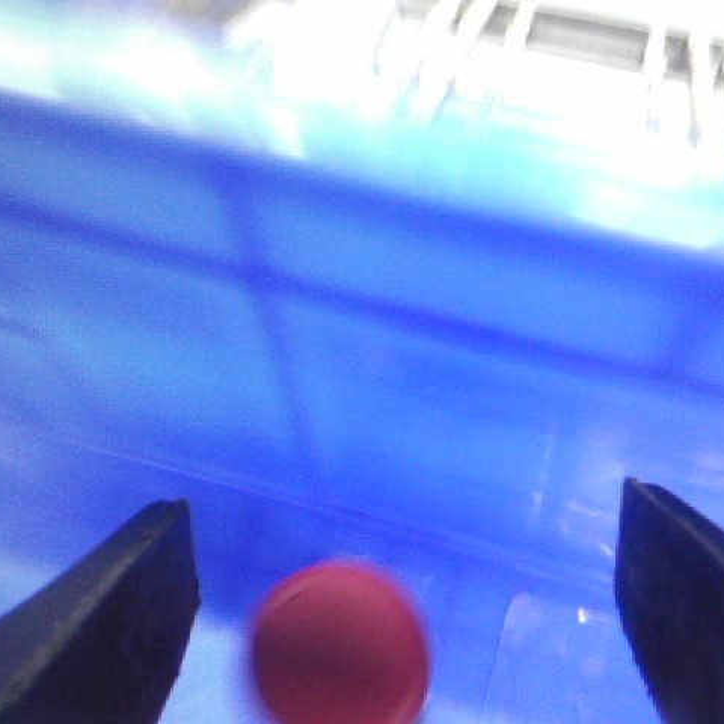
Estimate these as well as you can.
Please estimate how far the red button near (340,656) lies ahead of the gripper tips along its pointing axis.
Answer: Approx. 27mm.
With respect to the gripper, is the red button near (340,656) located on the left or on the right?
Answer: Left.
